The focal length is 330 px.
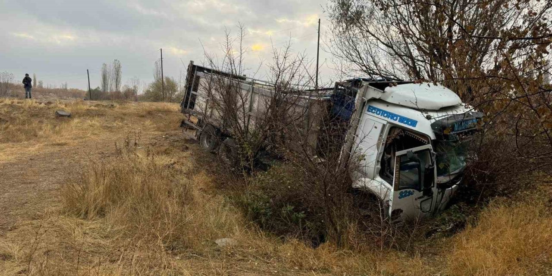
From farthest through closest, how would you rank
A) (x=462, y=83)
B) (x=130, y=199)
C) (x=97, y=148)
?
(x=97, y=148)
(x=130, y=199)
(x=462, y=83)

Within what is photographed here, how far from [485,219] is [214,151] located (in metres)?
6.48

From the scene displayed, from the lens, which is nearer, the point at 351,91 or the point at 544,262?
the point at 544,262

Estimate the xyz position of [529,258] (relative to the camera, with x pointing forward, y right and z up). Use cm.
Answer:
(360, 274, -130)

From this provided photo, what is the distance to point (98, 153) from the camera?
998 centimetres

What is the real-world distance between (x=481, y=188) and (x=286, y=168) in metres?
3.24

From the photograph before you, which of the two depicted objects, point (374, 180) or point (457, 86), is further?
point (457, 86)

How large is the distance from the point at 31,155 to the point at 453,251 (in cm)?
1084

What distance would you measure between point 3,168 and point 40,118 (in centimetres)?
868

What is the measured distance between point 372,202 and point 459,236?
3.89 feet

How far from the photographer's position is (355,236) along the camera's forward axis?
418 centimetres

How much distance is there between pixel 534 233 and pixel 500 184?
6.23 ft

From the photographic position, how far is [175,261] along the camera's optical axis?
3.65 m

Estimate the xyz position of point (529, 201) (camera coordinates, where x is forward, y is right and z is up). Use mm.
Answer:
(5113, 3889, -970)

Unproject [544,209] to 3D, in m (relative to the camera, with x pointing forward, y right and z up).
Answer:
(4.77, 3.85, -1.03)

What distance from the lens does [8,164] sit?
836 centimetres

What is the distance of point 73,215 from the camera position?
195 inches

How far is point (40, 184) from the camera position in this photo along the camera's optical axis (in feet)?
22.1

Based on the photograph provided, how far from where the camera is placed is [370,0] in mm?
6711

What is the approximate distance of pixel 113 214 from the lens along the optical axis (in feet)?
16.1

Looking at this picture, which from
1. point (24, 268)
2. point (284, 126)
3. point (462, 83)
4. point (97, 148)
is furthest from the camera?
point (97, 148)

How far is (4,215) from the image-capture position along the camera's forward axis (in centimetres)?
500

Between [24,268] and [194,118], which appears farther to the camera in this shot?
[194,118]
